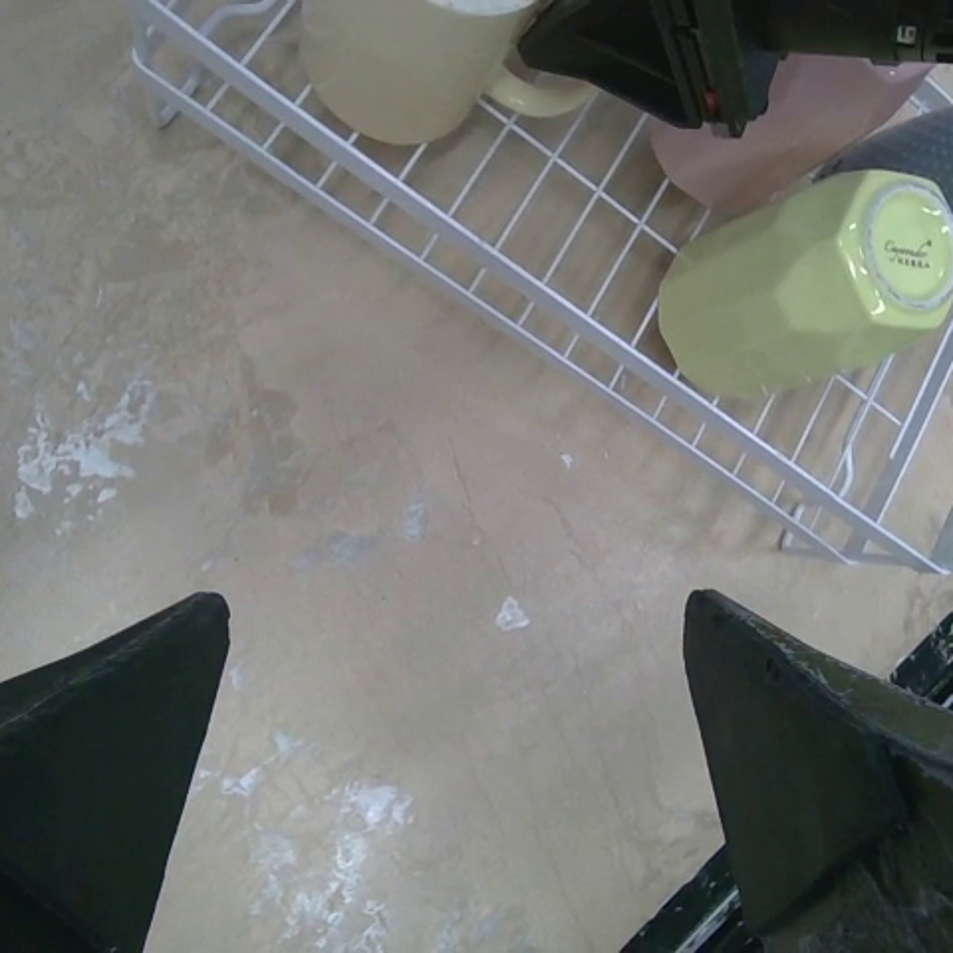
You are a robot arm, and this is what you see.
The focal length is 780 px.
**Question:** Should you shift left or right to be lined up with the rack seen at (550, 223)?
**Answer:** Right

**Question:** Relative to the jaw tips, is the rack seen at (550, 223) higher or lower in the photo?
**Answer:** Higher

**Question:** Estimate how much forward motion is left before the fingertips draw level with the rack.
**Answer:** About 29.4 centimeters

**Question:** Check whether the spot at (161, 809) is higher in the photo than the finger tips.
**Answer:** No

